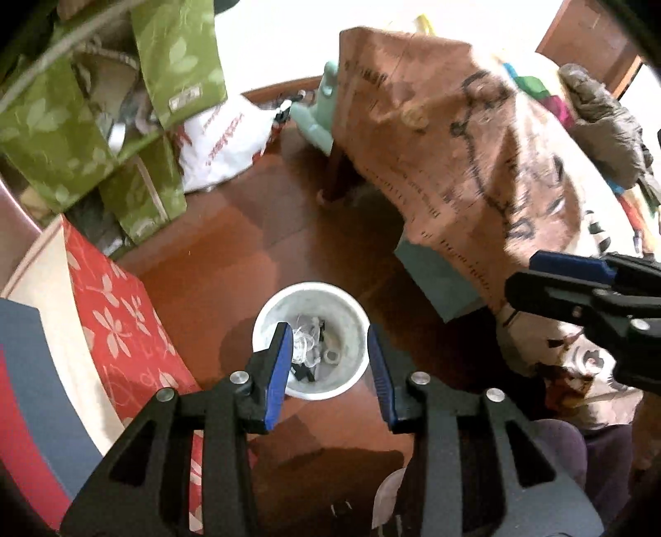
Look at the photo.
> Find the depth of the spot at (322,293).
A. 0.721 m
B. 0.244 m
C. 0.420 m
C
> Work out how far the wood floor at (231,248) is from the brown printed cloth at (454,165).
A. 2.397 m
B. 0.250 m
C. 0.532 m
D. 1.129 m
C
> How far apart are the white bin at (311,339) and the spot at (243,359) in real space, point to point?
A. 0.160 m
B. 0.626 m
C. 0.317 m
A
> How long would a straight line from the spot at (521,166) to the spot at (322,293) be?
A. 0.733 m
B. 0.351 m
B
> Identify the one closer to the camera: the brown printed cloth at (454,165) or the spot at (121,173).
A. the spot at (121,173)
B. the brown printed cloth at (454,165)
B
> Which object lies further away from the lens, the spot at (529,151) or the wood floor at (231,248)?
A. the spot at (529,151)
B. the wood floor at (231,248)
B
